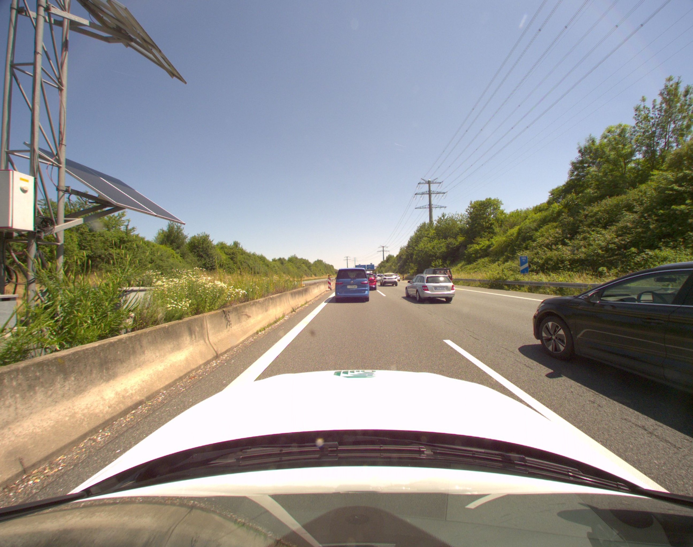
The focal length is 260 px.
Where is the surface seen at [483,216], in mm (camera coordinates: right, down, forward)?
(23319, -9601, 45723)

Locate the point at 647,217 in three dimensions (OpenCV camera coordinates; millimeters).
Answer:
(17576, -3229, 15409)

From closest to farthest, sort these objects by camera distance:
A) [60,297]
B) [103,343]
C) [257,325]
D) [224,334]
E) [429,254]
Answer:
[103,343] → [60,297] → [224,334] → [257,325] → [429,254]

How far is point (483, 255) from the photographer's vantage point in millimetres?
37354

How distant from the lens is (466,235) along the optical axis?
151 feet

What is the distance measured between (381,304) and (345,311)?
2.79m

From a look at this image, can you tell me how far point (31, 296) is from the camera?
106 inches

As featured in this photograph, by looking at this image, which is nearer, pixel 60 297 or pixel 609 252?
pixel 60 297

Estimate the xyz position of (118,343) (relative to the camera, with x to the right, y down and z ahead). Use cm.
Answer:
(-273, 83, 304)

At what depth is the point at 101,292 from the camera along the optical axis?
3.19 meters

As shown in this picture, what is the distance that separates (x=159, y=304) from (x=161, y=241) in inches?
1847

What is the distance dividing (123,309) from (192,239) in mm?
52965

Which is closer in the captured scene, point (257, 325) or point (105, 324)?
point (105, 324)

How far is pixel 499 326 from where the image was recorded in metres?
7.08

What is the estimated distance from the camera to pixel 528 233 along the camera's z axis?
27.5 metres

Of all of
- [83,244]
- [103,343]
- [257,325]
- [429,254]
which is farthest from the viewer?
[429,254]

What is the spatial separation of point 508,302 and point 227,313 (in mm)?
12362

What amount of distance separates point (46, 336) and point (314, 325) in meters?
5.63

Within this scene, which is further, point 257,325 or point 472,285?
point 472,285

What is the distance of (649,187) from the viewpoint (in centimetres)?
1809

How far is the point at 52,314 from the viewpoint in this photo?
261cm

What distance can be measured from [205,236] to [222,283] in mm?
50232

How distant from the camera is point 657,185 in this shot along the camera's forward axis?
1790cm
